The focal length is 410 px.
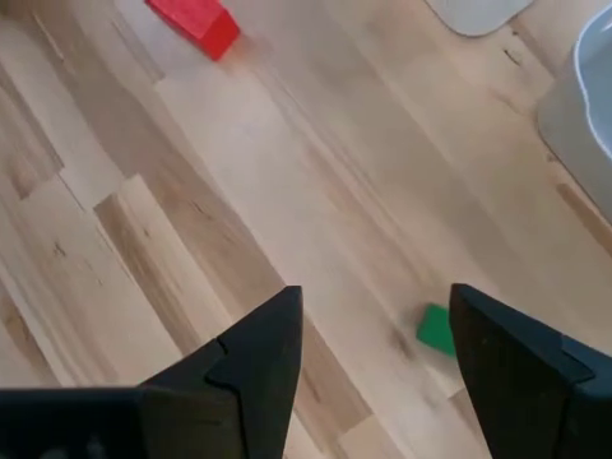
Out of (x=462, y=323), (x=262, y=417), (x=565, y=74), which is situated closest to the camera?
(x=262, y=417)

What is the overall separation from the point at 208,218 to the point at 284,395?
22.4 cm

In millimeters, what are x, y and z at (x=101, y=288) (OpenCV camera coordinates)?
(-146, 43, 309)

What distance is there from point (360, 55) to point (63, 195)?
0.790ft

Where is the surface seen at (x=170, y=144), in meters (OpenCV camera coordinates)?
(-0.097, -0.061, 0.308)

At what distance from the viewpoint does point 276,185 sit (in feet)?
0.95

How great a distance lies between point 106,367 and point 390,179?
23.9 centimetres

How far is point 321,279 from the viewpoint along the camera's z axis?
10.91 inches

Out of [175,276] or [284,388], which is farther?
[175,276]

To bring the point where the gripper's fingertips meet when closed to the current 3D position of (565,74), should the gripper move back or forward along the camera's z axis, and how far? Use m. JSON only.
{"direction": "forward", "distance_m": 0.088}

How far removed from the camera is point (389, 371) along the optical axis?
0.26 m

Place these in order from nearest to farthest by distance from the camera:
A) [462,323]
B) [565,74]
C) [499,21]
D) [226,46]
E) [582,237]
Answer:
1. [462,323]
2. [565,74]
3. [582,237]
4. [499,21]
5. [226,46]

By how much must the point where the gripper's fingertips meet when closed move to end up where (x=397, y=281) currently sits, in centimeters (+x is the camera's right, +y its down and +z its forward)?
(4.0, 1.5, 15.9)

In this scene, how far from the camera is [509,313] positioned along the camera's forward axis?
0.08 metres

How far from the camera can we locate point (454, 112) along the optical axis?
26.9cm

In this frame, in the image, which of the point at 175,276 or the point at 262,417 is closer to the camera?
the point at 262,417

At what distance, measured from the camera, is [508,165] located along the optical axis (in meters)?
0.26

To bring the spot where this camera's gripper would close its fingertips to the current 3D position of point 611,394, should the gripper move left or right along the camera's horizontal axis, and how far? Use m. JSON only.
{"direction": "right", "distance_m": 0.020}

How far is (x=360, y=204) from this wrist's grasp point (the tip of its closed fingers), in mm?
173

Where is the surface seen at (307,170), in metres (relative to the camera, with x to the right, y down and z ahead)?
(0.002, -0.041, 0.285)

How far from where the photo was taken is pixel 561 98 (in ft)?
0.68

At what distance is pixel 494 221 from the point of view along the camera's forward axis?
258mm

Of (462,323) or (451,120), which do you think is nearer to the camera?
(462,323)

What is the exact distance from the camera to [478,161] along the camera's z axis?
0.26 metres

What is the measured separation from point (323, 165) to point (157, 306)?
0.15 meters

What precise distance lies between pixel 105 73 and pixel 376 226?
235 millimetres

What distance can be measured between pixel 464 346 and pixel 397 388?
18.7 centimetres
